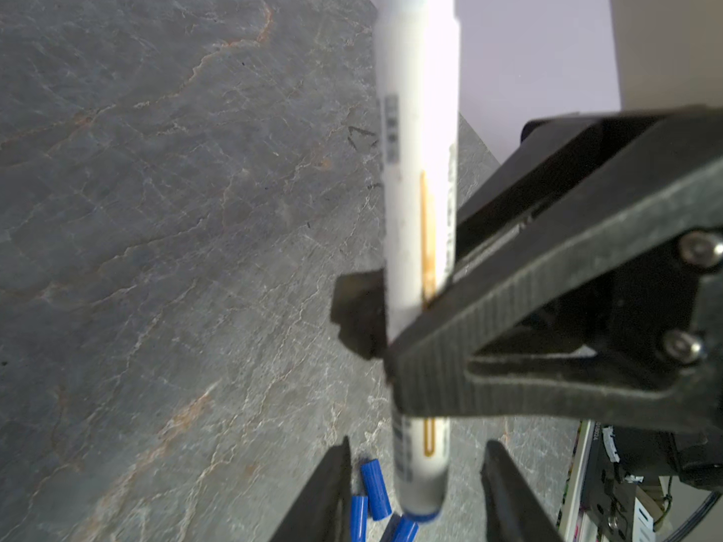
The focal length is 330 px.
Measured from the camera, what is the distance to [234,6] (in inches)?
15.62

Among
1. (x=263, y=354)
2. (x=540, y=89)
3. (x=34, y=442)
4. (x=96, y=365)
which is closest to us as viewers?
(x=34, y=442)

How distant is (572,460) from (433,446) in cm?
39.4

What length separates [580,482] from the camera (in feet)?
1.085

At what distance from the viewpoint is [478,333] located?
0.192ft

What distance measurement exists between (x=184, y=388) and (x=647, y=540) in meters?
0.494

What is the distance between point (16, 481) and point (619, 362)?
26.1 centimetres

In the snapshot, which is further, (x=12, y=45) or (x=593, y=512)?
(x=593, y=512)

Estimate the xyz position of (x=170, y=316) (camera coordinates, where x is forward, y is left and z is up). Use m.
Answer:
(0.241, 0.122, -0.028)

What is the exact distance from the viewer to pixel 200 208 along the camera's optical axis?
28.1cm

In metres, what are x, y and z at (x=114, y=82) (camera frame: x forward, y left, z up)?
(0.296, 0.190, 0.138)

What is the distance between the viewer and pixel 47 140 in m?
0.257

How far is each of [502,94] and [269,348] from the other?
51.1 centimetres

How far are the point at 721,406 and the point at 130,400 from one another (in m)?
0.264

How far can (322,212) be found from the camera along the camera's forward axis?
1.080 ft

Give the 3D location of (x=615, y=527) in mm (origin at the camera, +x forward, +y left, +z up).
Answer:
(311, -264, -250)

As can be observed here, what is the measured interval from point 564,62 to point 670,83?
508 mm

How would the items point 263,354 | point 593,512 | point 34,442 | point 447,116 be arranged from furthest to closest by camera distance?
point 593,512 > point 263,354 > point 34,442 > point 447,116

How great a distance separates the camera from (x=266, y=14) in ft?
1.365

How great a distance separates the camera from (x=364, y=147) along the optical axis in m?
0.397

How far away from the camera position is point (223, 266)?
26.9cm

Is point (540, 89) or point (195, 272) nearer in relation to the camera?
point (195, 272)

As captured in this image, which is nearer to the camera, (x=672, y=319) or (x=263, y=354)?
(x=672, y=319)
